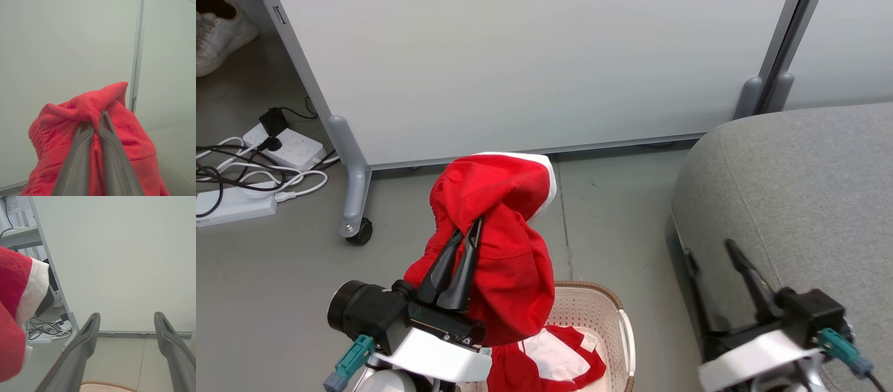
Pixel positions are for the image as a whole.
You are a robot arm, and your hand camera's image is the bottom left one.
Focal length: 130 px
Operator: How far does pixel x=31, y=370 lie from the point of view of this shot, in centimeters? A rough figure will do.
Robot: 86 cm
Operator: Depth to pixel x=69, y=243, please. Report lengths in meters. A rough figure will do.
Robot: 0.78 m
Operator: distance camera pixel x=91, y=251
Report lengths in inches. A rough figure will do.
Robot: 29 in
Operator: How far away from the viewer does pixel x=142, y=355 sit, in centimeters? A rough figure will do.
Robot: 74 cm
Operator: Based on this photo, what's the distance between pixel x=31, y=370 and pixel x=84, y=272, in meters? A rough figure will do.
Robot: 0.68 m
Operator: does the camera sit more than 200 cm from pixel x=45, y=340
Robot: nope
